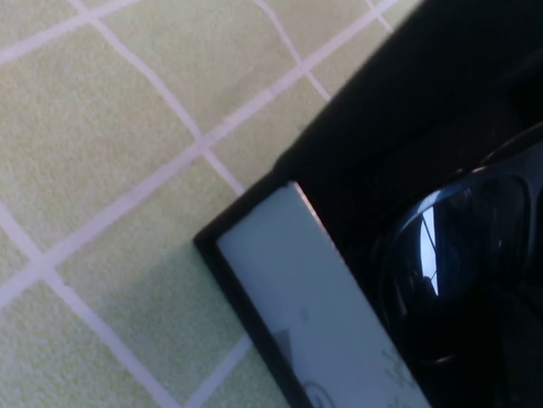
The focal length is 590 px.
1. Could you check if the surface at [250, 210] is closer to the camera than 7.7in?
yes
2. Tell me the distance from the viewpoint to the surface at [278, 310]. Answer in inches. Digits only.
4.6
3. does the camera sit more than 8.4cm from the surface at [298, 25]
yes
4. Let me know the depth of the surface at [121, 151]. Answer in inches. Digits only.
5.0
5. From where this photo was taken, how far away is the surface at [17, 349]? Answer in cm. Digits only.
10.4
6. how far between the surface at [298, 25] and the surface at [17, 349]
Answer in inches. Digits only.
4.6
